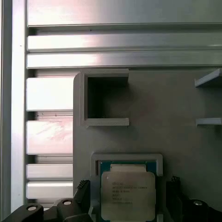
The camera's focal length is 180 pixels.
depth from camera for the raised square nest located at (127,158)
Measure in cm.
15.1 cm
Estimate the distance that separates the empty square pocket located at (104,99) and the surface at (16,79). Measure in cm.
8.8 cm
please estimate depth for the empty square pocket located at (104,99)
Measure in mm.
168 mm
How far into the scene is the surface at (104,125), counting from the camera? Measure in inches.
5.1 in
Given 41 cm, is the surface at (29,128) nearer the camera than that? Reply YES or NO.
YES
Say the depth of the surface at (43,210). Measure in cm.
10.5 cm
